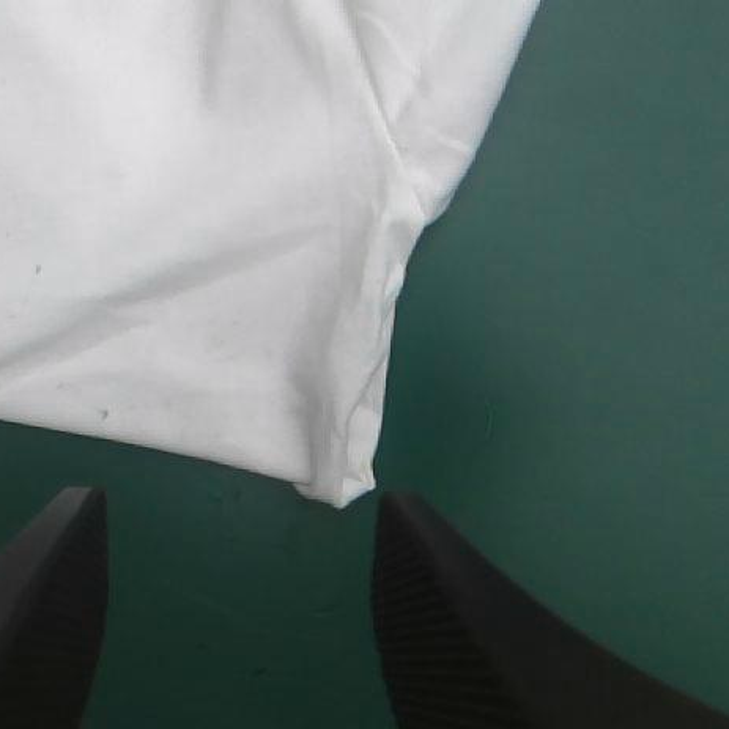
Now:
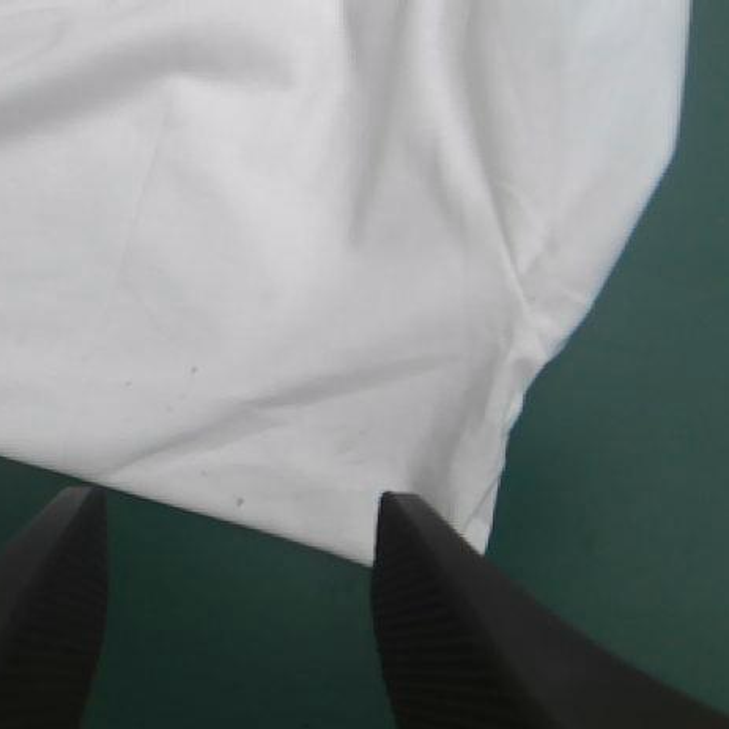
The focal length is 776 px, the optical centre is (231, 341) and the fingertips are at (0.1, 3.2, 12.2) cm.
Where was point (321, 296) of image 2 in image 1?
[174, 170]
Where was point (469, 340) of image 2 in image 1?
[340, 206]
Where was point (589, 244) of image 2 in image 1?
[466, 81]
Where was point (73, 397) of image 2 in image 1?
out of view
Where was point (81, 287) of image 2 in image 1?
out of view
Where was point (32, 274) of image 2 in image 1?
out of view
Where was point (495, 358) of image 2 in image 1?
[368, 223]
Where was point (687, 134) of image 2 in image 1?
out of view
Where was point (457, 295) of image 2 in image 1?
[322, 153]
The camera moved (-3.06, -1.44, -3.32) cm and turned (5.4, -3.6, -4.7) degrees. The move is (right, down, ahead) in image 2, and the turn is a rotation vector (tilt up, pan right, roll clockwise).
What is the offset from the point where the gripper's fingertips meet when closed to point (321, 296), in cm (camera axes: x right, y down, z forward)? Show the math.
Same point in image 1: (174, 170)
Lens distortion: small
Without the rotation = (174, 170) rotated by (-5.4, 3.6, 4.7) degrees = (234, 244)
Disparity in x = 234 - 321 = -87 px
Pixels from centre = 234 - 231 = 3 px
Depth = (focal length · move right - pixels from centre · move ahead) / disparity = (776 · (-3.06) - 3 · (-3.32)) / (-87) = (-2374.56 - (-9.96)) / (-87) = -2364.6 / (-87) = 27.2 cm
Right of the camera = (x - centre x) · depth / focal length = (321 - 231) · 27.2 / 776 = 3.2 cm
Down from the camera = (y - centre y) · depth / focal length = (296 - 341) · 27.2 / 776 = -1.6 cm
Offset = (right, down, depth) - fingertips = (3.2, -1.6, 27.2) - (0.1, 3.2, 12.2) = (3.1, -4.8, 15.0) cm
If I closed now, would that point be between the fingertips? no
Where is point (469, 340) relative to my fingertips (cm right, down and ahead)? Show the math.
Same point in image 1: (340, 206)
Lens distortion: small
Without the rotation = (340, 206) rotated by (-5.4, 3.6, 4.7) degrees = (396, 291)
Disparity in x = 396 - 469 = -73 px
Pixels from centre = 396 - 231 = 165 px
Depth = (focal length · move right - pixels from centre · move ahead) / disparity = (776 · (-3.06) - 165 · (-3.32)) / (-73) = (-2374.56 - (-547.8)) / (-73) = -1826.76 / (-73) = 25.0 cm
Right of the camera = (x - centre x) · depth / focal length = (469 - 231) · 25.0 / 776 = 7.7 cm
Down from the camera = (y - centre y) · depth / focal length = (340 - 341) · 25.0 / 776 = 0.0 cm
Offset = (right, down, depth) - fingertips = (7.7, 0.0, 25.0) - (0.1, 3.2, 12.2) = (7.6, -3.2, 12.8) cm
If I closed now, would that point be between the fingertips? no
